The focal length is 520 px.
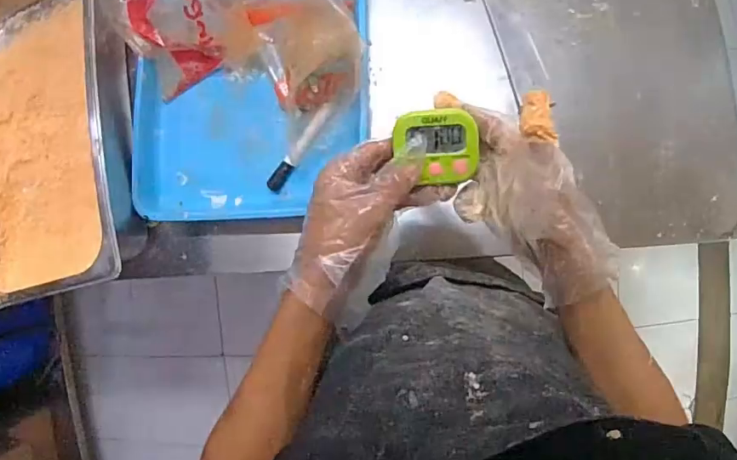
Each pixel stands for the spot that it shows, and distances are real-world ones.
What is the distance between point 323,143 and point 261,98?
11.0 cm

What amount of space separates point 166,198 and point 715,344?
1.578 m

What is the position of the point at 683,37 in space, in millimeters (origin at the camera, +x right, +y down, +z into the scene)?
(456, -288, 626)

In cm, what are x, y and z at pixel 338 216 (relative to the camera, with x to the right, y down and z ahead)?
(-2.3, -1.0, 39.3)

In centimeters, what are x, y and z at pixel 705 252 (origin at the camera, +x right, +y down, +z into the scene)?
(105.1, 6.0, 138.8)

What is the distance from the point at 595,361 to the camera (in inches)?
15.55

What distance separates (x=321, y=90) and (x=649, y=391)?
512mm

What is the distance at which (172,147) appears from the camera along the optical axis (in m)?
0.654

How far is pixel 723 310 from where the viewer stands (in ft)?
4.538

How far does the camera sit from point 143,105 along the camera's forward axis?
0.631 m

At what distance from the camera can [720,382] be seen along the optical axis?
1.337 metres

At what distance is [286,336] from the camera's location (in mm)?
398

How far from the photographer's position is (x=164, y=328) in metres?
1.602

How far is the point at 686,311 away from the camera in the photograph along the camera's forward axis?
1.410 metres

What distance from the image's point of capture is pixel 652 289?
1.473m

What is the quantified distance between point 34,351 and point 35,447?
10.73 inches
